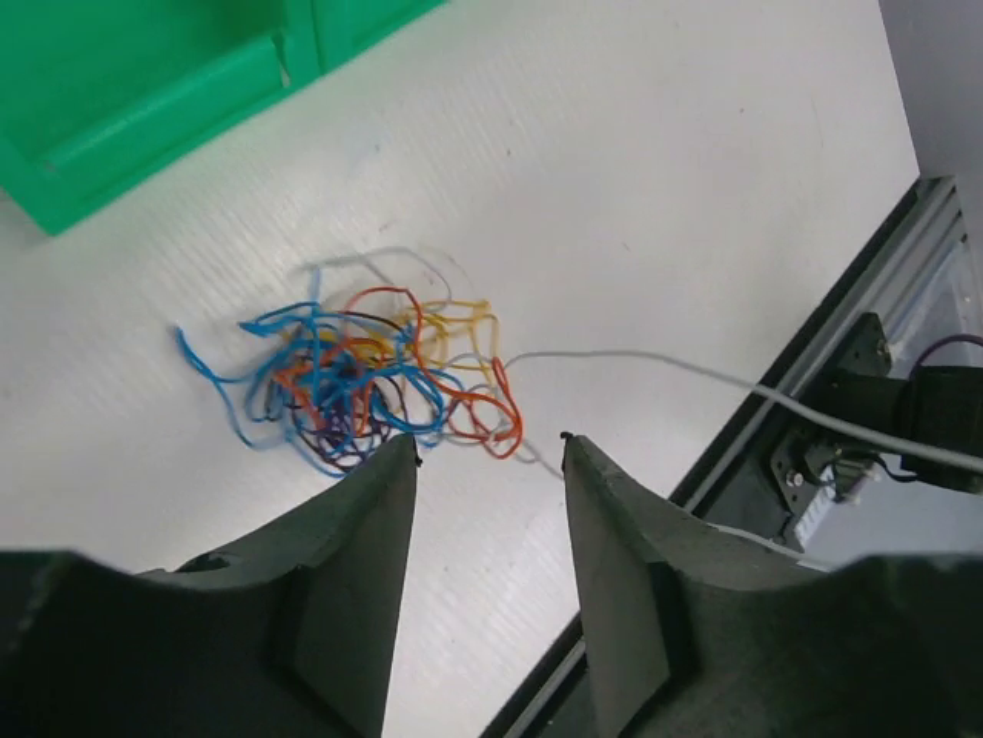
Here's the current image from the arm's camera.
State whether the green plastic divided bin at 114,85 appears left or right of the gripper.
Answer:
left
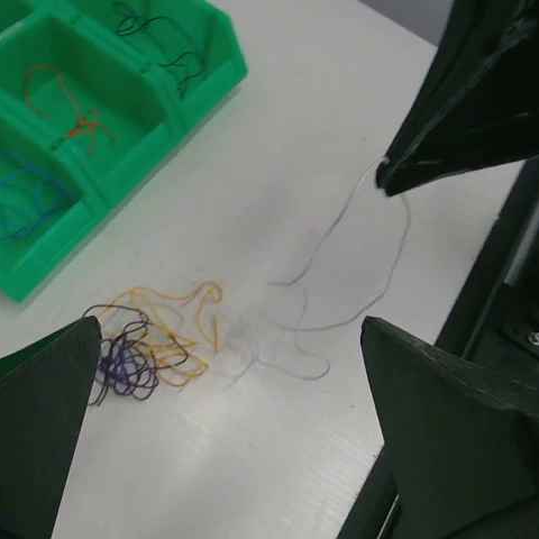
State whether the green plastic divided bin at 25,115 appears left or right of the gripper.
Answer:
left
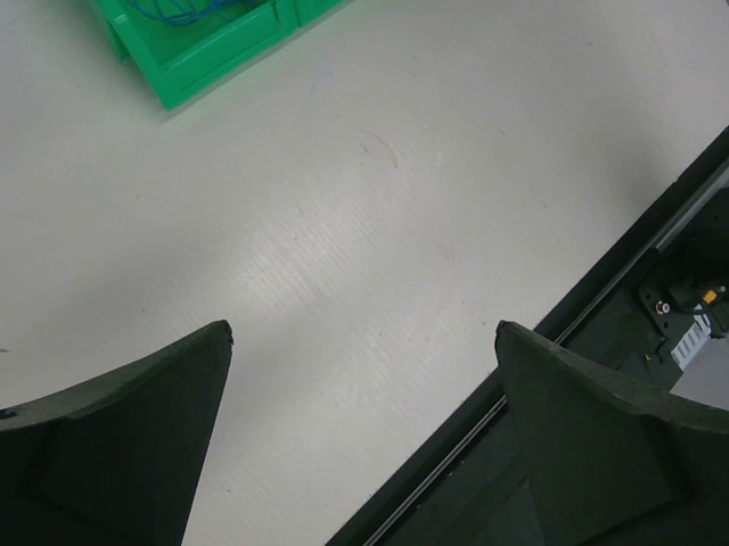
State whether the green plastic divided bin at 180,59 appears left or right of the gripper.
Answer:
left
